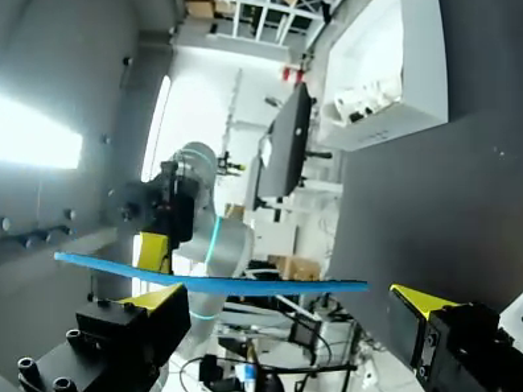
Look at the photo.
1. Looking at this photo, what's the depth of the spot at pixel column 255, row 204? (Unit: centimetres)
296.9
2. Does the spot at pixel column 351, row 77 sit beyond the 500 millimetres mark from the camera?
yes
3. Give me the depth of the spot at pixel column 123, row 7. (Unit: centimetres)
332.4
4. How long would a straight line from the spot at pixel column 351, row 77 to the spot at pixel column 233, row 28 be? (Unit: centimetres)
467.0
